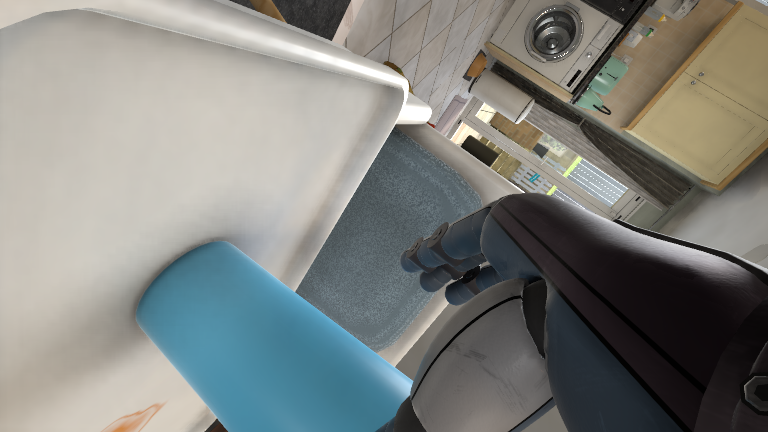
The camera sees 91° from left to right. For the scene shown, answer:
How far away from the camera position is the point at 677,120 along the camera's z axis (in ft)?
10.296

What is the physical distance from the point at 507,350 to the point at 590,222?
0.111 ft

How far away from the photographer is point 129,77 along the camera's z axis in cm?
11.1

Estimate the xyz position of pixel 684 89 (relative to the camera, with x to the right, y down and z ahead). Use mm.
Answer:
(2447, -1030, 3077)

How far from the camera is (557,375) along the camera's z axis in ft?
0.205

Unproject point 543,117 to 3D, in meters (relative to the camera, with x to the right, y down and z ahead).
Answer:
(1.731, -1.069, 4.101)

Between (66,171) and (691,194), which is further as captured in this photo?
(691,194)

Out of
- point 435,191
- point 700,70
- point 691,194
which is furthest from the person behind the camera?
point 691,194

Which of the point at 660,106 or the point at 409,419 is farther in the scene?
the point at 660,106

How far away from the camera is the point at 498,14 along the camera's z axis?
309.7cm

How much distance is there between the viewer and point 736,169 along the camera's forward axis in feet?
9.944

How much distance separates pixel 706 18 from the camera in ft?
10.399

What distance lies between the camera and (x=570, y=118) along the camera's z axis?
154.98 inches

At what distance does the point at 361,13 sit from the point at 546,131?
3.208 m

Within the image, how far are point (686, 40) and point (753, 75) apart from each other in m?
0.602

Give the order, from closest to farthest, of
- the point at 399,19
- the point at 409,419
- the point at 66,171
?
1. the point at 409,419
2. the point at 66,171
3. the point at 399,19

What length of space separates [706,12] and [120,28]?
4.446 meters

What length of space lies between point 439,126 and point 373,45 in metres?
2.274

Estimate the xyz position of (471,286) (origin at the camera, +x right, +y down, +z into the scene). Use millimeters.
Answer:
(40, 33, 175)

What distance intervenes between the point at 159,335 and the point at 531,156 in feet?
14.908

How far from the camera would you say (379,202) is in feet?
1.557

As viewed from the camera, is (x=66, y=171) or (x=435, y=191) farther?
(x=435, y=191)

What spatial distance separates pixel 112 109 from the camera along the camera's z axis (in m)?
0.113
